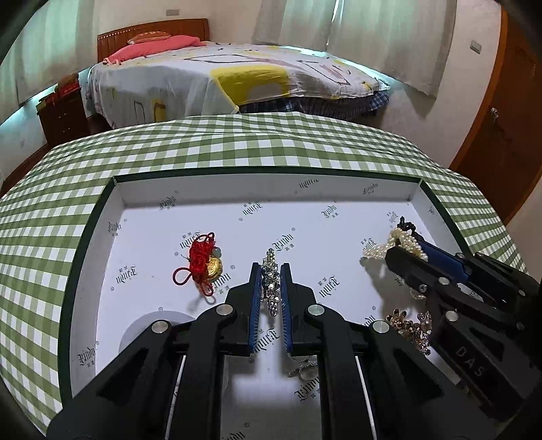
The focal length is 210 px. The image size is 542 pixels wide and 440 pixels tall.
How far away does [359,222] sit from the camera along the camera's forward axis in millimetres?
189

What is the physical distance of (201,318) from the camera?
0.073 meters

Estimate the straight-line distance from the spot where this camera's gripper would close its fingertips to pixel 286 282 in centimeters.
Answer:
3.1

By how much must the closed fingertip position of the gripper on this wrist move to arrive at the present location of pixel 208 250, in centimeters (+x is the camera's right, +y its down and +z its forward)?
(-4.3, -1.2, 1.0)

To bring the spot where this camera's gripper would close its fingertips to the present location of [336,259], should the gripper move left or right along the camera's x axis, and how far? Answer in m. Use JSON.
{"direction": "right", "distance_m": 0.053}

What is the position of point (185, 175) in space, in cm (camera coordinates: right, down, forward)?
(-7.1, -3.6, 15.9)

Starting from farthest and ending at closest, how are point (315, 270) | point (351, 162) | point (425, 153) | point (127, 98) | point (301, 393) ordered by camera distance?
point (425, 153) → point (127, 98) → point (351, 162) → point (315, 270) → point (301, 393)

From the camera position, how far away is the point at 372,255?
0.155 m

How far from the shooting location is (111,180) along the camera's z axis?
0.140m

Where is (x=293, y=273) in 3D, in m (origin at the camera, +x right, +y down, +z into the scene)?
(0.016, 0.040, 0.147)

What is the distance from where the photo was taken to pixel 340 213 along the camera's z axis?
193 millimetres

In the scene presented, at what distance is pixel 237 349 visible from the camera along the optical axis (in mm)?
65

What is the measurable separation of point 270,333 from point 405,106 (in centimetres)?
169.7

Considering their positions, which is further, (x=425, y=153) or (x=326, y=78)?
(x=425, y=153)

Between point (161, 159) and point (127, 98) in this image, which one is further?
point (127, 98)

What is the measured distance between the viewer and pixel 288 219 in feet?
0.587

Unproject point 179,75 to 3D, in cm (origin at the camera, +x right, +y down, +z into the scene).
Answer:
(-20.2, -31.7, 35.0)

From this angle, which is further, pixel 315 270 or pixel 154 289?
pixel 315 270

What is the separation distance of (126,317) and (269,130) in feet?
1.048

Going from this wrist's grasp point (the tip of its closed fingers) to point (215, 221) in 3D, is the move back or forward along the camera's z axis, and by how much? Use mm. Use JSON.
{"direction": "forward", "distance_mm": 38}

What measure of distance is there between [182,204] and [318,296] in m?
0.136

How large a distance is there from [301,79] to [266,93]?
0.158 metres

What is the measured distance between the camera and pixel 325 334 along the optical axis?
2.54 inches

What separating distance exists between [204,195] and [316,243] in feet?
0.340

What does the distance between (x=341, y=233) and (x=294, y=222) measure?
43mm

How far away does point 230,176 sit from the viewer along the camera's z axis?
16.8cm

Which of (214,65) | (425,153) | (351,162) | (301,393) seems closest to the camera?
(301,393)
